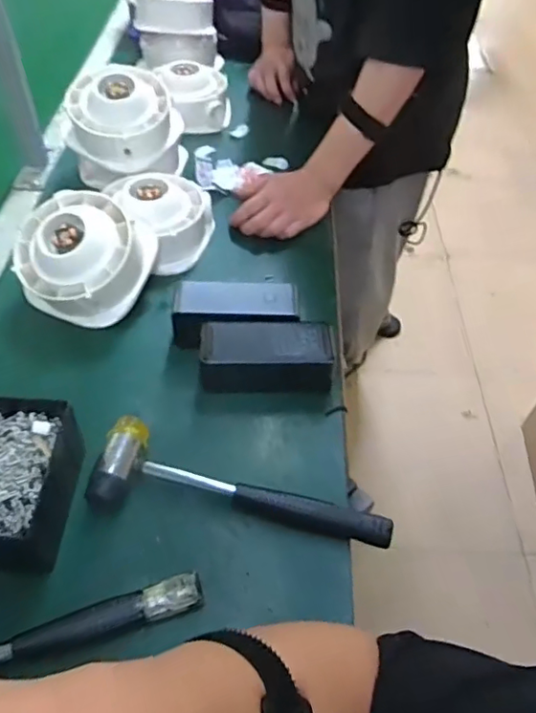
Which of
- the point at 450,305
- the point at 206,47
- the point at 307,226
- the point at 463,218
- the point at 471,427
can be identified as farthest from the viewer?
the point at 463,218

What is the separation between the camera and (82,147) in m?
0.752

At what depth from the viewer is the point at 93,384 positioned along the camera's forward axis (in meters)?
0.573

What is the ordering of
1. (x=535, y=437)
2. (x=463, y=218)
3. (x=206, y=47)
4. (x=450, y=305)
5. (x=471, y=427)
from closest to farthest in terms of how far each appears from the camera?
(x=206, y=47)
(x=535, y=437)
(x=471, y=427)
(x=450, y=305)
(x=463, y=218)

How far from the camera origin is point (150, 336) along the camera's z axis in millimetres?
615

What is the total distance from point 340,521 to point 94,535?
203 mm

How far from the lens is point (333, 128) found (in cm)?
70.9

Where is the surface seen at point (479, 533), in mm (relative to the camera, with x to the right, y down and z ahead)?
(487, 410, 1305)

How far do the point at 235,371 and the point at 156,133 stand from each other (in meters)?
0.377

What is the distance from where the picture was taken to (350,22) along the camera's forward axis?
738mm

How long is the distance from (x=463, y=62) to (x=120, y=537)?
0.806 m

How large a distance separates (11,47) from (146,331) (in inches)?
14.99

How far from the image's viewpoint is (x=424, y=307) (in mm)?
1623

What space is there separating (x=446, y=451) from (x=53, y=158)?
3.723ft

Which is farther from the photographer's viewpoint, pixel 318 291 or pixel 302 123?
pixel 302 123

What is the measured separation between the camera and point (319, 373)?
552 mm

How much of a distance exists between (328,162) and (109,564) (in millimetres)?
537

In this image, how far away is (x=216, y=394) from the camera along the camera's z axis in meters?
0.560

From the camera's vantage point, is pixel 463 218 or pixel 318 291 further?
pixel 463 218

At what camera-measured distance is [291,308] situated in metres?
0.576

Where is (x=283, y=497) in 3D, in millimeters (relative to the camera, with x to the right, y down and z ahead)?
(14, 122, 487)

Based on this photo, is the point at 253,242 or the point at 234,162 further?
the point at 234,162

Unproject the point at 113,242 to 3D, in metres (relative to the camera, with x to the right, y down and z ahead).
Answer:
(-0.162, -0.120, 0.591)
